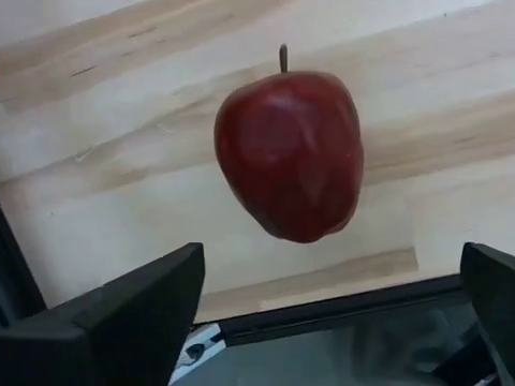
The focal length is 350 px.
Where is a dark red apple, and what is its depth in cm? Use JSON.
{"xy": [287, 124], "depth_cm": 13.4}
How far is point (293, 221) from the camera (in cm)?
14.8
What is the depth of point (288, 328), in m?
0.22
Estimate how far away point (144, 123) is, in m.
0.20
